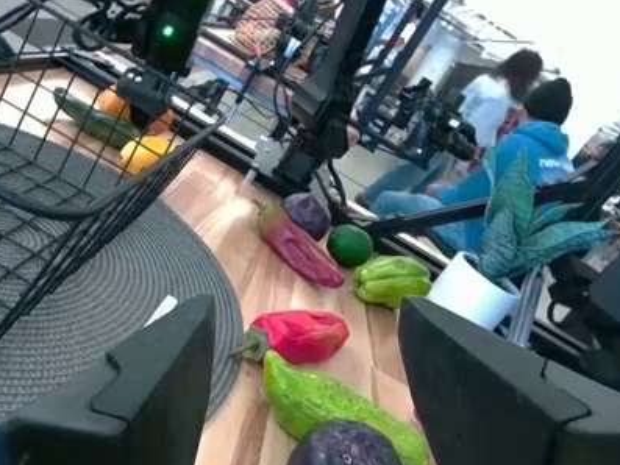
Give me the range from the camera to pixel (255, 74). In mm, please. 1694 mm
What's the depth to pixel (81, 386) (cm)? 6.3 cm
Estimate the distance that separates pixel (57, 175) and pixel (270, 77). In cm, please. 137.9 cm
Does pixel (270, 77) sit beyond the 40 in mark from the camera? yes
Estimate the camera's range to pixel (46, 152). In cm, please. 44.6 cm
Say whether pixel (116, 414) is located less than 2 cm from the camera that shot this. no
